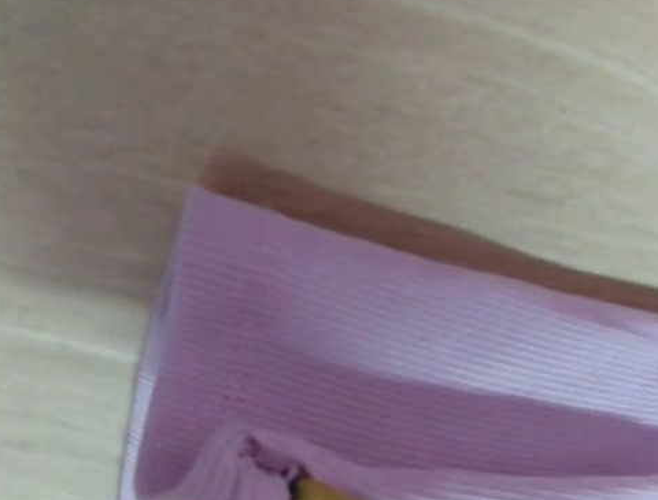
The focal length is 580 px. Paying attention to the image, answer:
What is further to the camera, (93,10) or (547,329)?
(547,329)

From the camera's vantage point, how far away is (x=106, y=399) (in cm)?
12.7

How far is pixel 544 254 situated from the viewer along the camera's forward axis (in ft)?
0.422

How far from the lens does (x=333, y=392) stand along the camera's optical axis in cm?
12.5

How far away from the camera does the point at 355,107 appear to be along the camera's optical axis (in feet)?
0.383

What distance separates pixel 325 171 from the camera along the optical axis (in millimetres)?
119

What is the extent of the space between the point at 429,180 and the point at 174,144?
0.054 m

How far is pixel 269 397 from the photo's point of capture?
0.405 ft

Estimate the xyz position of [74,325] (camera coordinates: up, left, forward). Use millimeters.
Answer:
(-18, 58, 122)

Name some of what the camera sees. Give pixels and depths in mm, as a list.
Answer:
- mauve cloth [435,369]: 126 mm

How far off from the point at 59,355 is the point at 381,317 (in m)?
0.075

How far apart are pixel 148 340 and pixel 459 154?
0.260 ft

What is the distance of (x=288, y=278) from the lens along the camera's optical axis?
0.119 m

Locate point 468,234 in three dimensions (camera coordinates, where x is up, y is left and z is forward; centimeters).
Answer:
(0.3, -3.1, 12.6)

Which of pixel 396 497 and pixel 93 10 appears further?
pixel 396 497

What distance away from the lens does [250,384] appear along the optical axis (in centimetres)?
12.2

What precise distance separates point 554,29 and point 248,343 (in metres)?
0.098
